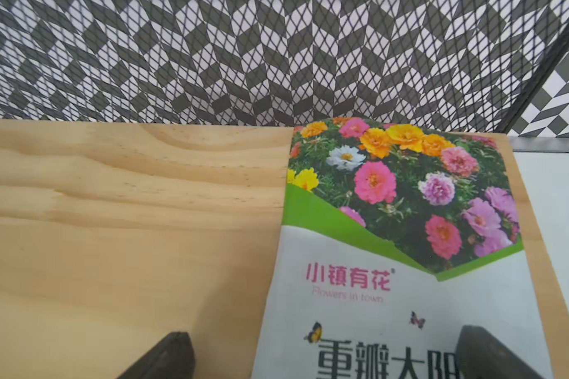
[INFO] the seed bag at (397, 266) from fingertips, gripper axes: right: 1.4 inches / up: 0.3 inches / forward: 0.9 inches
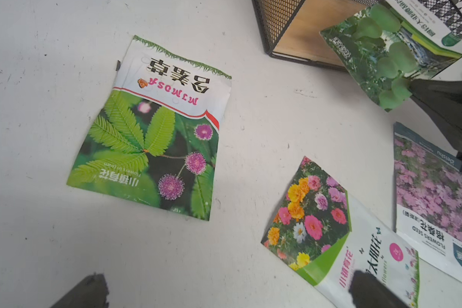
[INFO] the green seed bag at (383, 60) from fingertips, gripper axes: right: 7.9 inches / up: 0.8 inches / forward: 9.1 inches
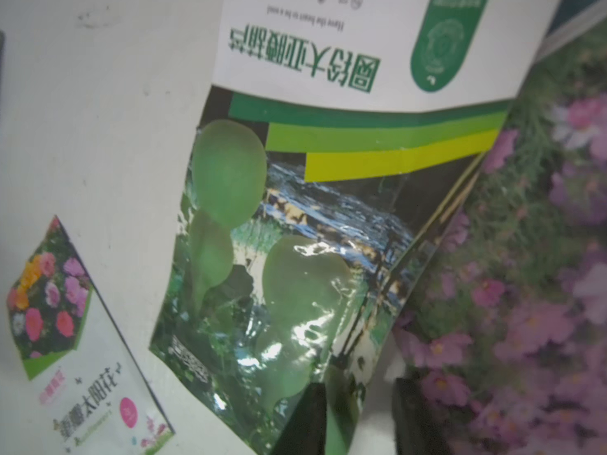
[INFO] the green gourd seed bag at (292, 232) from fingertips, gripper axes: left: 0.8 inches / up: 1.6 inches / forward: 1.1 inches
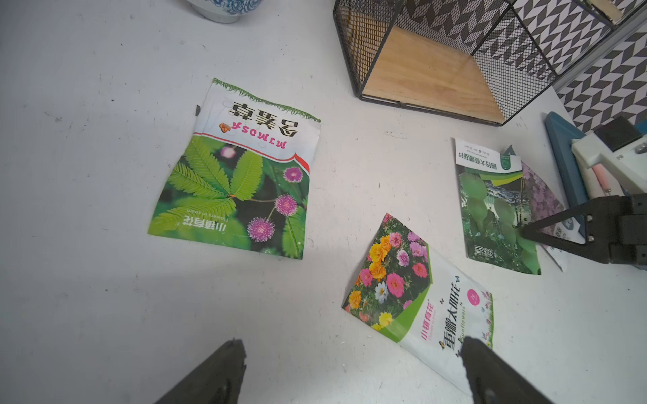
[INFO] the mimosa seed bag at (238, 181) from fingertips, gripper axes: left: 3.3 inches / up: 0.9 inches / forward: 4.7 inches
